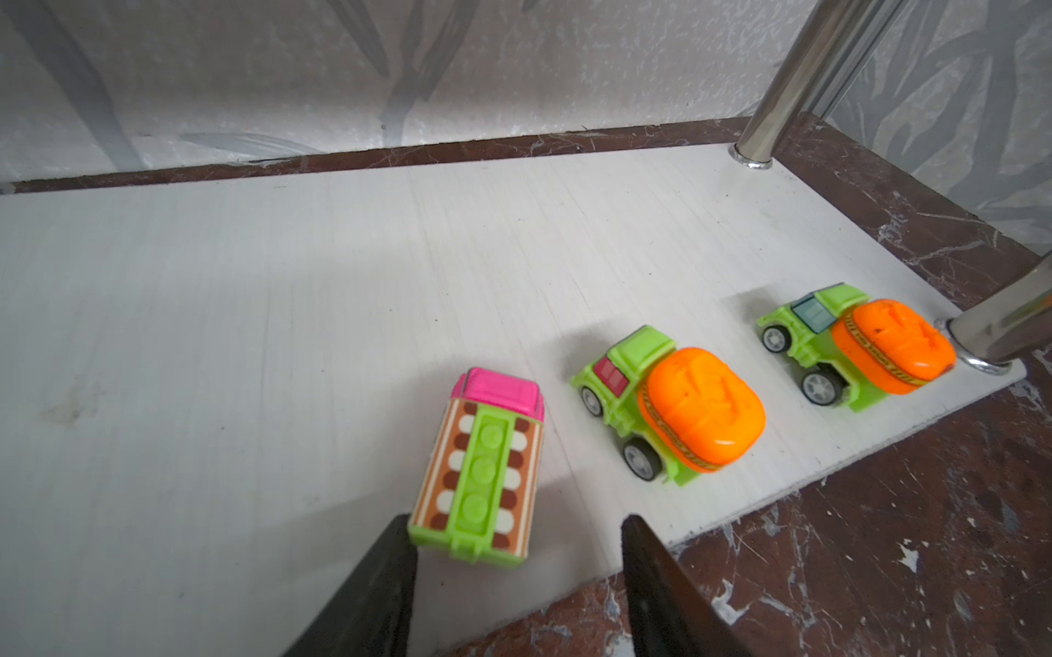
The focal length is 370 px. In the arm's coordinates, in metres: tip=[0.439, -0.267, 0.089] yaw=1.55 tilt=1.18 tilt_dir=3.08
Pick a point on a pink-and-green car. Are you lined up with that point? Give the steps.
Pink-and-green car: at (478, 472)
Where the gripper would land if it went straight down: (521, 540)
Error right in the image ≈ -0.012 m
Error up in the image ≈ 0.008 m
Image right, in the arm's axes = (cos(yaw), sin(yaw)) = (cos(1.55), sin(1.55)) = (0.021, 1.000)
Image up, in the arm's axes = (-sin(yaw), cos(yaw)) = (-1.000, 0.021)
Move = error right × image right + error up × image up = -0.012 × (0.021, 1.000) + 0.008 × (-1.000, 0.021) = (-0.008, -0.012) m
New position = tip + move = (0.439, -0.267) + (-0.008, -0.012) = (0.431, -0.279) m
Length of the move = √((-0.008)² + (-0.012)²) = 0.014 m
Lined up (within 0.02 m)? 0.014 < 0.02, so yes
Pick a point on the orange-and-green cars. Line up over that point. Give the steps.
Orange-and-green cars: at (677, 409)
Where the gripper would land if it went straight down: (521, 540)
Error right in the image ≈ 0.038 m
Error up in the image ≈ 0.025 m
Image right, in the arm's axes = (cos(yaw), sin(yaw)) = (cos(1.55), sin(1.55)) = (0.021, 1.000)
Image up, in the arm's axes = (-sin(yaw), cos(yaw)) = (-1.000, 0.021)
Move = error right × image right + error up × image up = 0.038 × (0.021, 1.000) + 0.025 × (-1.000, 0.021) = (-0.024, 0.039) m
New position = tip + move = (0.439, -0.267) + (-0.024, 0.039) = (0.415, -0.228) m
Length of the move = √((-0.024)² + 0.039²) = 0.046 m
Lined up before moving (within 0.02 m)? 0.046 ≥ 0.02, so no
